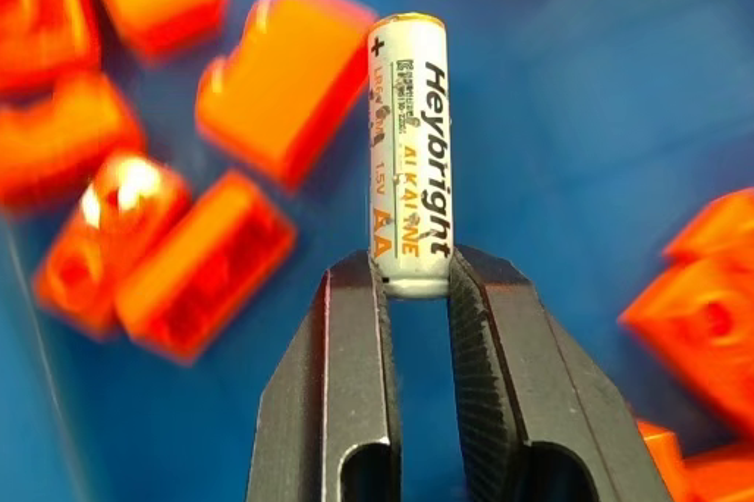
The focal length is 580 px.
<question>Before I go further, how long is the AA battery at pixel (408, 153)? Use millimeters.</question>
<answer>50 mm.</answer>
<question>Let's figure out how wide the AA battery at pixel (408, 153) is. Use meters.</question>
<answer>Around 0.013 m across.</answer>
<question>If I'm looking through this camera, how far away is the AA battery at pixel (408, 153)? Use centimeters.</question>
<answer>Its depth is about 9.9 cm.</answer>
